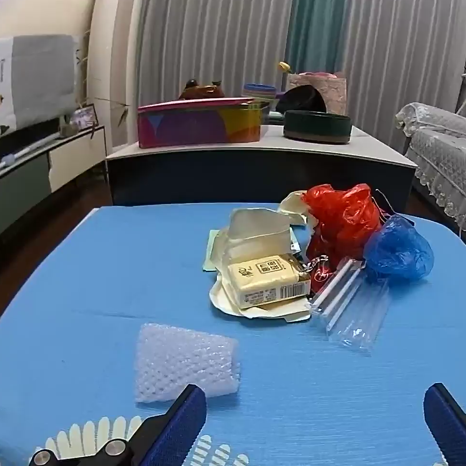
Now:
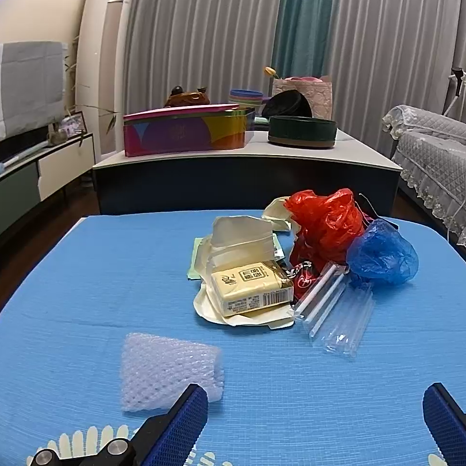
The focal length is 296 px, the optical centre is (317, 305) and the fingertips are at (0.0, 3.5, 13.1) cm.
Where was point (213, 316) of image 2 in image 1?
[230, 308]
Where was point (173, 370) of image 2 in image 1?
[189, 362]
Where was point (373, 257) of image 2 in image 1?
[390, 253]
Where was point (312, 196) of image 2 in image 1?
[330, 190]
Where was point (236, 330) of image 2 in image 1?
[253, 322]
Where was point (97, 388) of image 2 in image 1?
[111, 378]
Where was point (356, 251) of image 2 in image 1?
[373, 246]
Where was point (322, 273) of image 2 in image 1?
[338, 268]
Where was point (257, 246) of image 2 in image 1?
[274, 239]
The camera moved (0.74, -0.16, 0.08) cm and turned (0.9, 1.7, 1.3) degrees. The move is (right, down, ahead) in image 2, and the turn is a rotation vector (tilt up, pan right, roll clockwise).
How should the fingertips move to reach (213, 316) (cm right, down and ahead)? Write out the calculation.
Same point in image 1: (230, 308)
Lens distortion: small
With the camera's turn undone = (230, 308) rotated by (-0.9, -1.7, -1.3) degrees = (220, 315)
Disparity in x = 220 - 213 = 7 px, too small to triangulate
Estimated depth ≈ 27.2 cm
Right of the camera ≈ -9.9 cm
Down from the camera ≈ 1.0 cm
From the fingertips = (right, down, depth) - fingertips = (-9.9, 1.0, 27.2) - (0.0, 3.5, 13.1) = (-9.9, -2.5, 14.1) cm
Between the fingers? no
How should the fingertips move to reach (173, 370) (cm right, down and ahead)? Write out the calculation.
Same point in image 1: (189, 362)
Lens distortion: too large to triangulate
Estimated depth ≈ 19.2 cm
Right of the camera ≈ -10.4 cm
Down from the camera ≈ 4.7 cm
From the fingertips = (right, down, depth) - fingertips = (-10.4, 4.7, 19.2) - (0.0, 3.5, 13.1) = (-10.4, 1.2, 6.1) cm
Between the fingers? no
